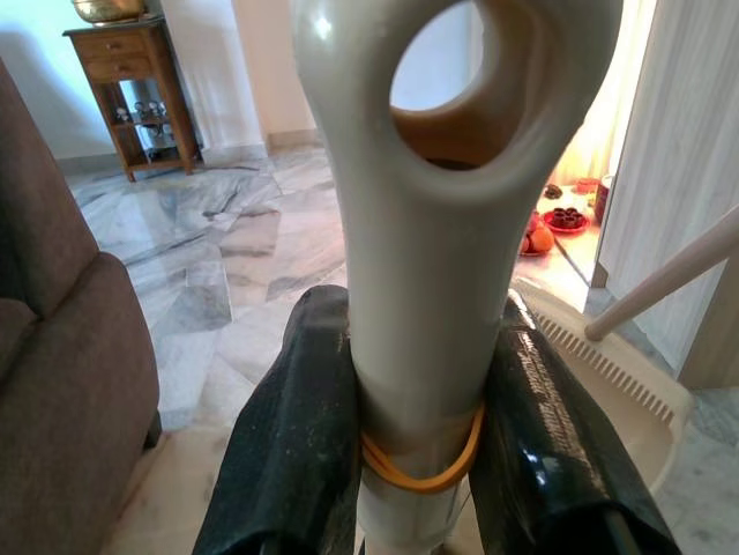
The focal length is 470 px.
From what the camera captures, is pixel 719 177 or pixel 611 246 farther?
pixel 611 246

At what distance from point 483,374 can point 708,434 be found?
3.512ft

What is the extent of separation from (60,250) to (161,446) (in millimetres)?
444

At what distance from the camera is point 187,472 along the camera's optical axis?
914 millimetres

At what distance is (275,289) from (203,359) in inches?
12.15

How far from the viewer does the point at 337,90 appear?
67mm

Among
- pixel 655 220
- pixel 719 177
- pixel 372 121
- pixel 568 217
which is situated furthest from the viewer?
pixel 568 217

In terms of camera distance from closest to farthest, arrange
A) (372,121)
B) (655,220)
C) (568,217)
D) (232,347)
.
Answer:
(372,121) → (655,220) → (232,347) → (568,217)

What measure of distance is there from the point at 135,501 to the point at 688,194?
118.2 centimetres

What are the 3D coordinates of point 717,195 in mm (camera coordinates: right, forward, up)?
(590, 803, 135)

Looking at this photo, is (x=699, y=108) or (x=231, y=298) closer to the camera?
(x=699, y=108)

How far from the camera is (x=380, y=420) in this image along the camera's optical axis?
0.067m

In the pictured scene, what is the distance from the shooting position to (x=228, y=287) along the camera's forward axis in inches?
56.43

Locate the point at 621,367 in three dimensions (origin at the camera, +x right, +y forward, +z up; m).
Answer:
(0.227, 0.428, -0.084)

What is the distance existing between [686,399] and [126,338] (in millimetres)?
831

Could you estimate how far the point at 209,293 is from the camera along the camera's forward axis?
4.654ft

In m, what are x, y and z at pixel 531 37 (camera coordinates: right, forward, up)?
(0.022, 0.066, 0.034)

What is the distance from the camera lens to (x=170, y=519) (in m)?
0.842

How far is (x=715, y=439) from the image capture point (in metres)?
0.878

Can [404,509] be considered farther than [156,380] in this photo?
No

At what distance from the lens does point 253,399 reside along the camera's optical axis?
0.073 m

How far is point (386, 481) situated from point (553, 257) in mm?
1459

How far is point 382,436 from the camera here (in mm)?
67
